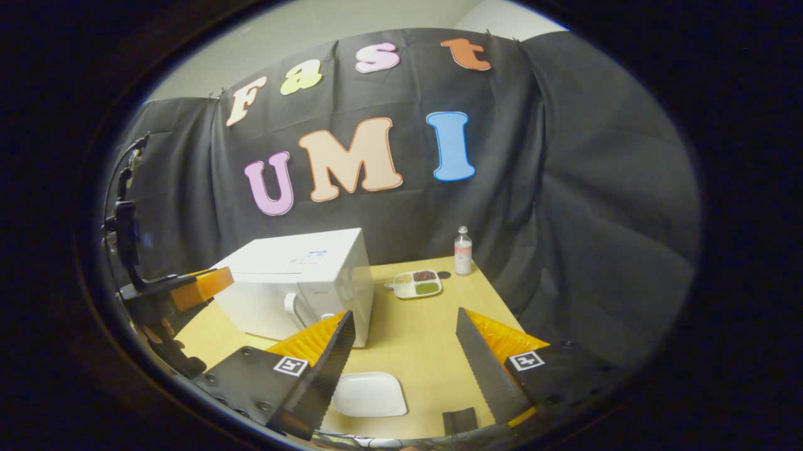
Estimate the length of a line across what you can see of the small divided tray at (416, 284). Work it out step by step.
Real size ≈ 17.3 cm
Edge pixels: (388, 287), (439, 281)
Size in pixels = √((439 - 388)² + (287 - 281)²) = 51 px
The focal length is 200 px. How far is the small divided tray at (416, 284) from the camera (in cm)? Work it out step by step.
Depth = focal length × real size / size in pixels = 200 × 17.3 / 51 = 67.8 cm
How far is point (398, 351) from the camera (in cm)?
39.0
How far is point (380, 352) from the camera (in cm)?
39.0
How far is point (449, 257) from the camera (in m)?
0.82
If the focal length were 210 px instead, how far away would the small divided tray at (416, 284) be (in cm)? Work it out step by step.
Depth = focal length × real size / size in pixels = 210 × 17.3 / 51 = 71.2 cm
